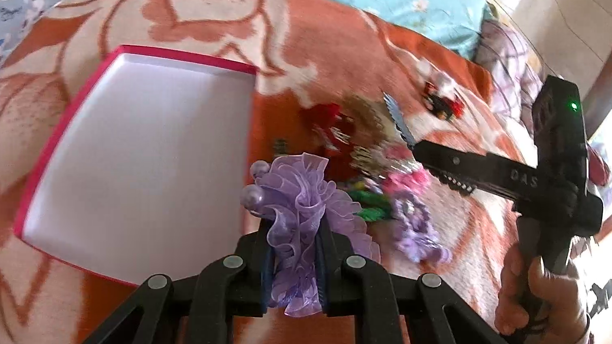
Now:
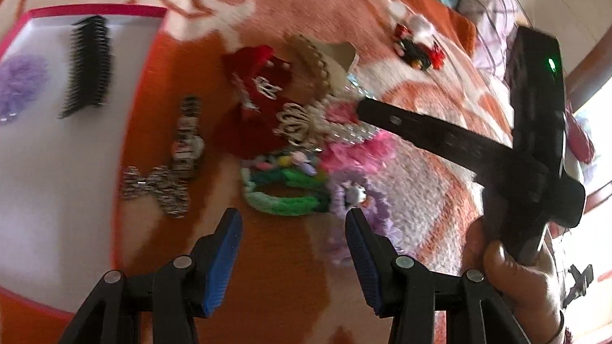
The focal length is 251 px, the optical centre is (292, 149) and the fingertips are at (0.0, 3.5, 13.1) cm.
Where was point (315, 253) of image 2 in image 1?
[384, 248]
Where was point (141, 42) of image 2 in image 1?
[238, 93]
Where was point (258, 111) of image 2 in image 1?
[339, 151]
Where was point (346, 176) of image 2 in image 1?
[401, 195]
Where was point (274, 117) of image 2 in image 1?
[349, 155]
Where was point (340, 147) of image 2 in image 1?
[395, 176]
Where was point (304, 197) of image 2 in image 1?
[374, 208]
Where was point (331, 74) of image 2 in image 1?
[384, 126]
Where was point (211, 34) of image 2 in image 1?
[286, 91]
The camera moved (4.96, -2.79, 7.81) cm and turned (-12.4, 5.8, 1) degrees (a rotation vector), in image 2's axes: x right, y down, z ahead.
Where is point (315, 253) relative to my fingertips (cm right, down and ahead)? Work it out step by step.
Same point in image 1: (384, 248)
Lens distortion: too large to triangulate
Depth ~ 16.1 cm
Right of the camera ~ 1.6 cm
Down from the camera ~ 7.2 cm
From the fingertips = (right, down, depth) - fingertips = (1.6, 7.2, 16.1) - (0.0, 3.5, 13.1) = (1.6, 3.7, 3.0) cm
Is that point where the fingertips would close? no
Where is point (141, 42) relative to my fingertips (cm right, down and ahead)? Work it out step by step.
Same point in image 1: (238, 93)
Lens distortion: too large to triangulate
Depth ~ 20.2 cm
Right of the camera ~ -15.2 cm
Down from the camera ~ -10.8 cm
From the fingertips = (right, down, depth) - fingertips = (-15.2, -10.8, 20.2) - (0.0, 3.5, 13.1) = (-15.2, -14.3, 7.1) cm
Is that point where the fingertips would close? no
